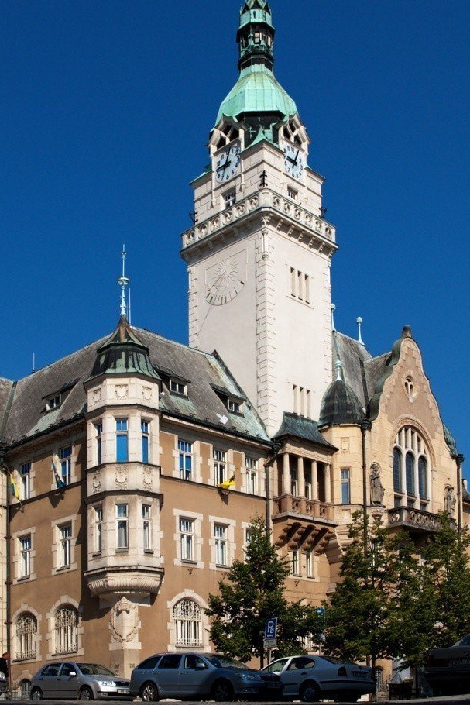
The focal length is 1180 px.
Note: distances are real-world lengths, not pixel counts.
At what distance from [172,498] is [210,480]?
2.85 metres

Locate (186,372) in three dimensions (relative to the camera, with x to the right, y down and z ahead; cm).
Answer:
(-213, 86, 5156)

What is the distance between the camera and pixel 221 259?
2217 inches

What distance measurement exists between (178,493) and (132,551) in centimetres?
387

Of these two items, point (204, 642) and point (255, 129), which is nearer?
point (204, 642)

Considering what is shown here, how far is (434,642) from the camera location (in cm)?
4420

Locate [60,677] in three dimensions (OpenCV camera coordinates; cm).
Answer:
(-504, 939, 3435)

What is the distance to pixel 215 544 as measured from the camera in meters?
47.6

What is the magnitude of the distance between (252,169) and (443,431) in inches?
646

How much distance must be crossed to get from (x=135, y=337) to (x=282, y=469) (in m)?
9.27

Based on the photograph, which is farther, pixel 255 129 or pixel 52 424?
pixel 255 129

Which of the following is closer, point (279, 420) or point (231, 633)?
point (231, 633)

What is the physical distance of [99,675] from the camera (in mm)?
33875

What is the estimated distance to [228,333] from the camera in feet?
181

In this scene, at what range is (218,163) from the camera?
58.6 metres

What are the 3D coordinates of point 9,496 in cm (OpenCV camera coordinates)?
(-959, 615, 5029)

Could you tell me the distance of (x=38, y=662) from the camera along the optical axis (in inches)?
1831

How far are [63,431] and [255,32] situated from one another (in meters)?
27.0

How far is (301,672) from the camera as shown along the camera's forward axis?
1278 inches

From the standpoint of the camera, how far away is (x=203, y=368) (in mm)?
53457

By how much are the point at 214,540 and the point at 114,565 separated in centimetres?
588
